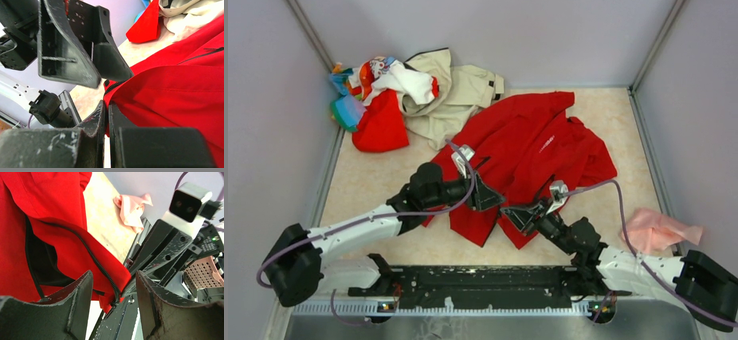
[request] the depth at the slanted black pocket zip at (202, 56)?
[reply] 28.2 cm
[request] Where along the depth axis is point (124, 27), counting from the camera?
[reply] 82.4 cm
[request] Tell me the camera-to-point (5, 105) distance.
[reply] 67.6 cm
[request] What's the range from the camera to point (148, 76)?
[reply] 13.6 cm
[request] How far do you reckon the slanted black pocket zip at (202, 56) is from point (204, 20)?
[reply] 19.2 cm
